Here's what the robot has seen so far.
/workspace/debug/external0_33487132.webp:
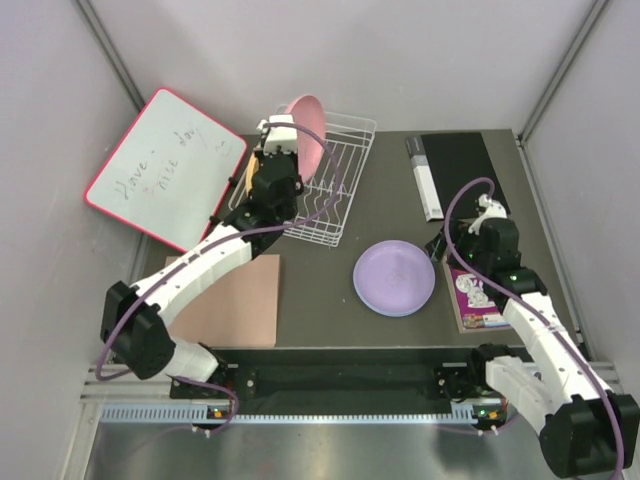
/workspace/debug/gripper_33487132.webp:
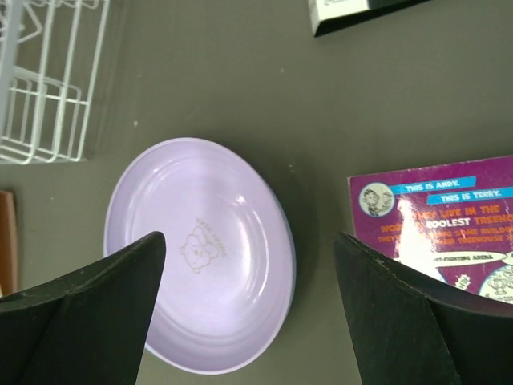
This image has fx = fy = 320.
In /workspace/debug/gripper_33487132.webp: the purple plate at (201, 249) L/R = left
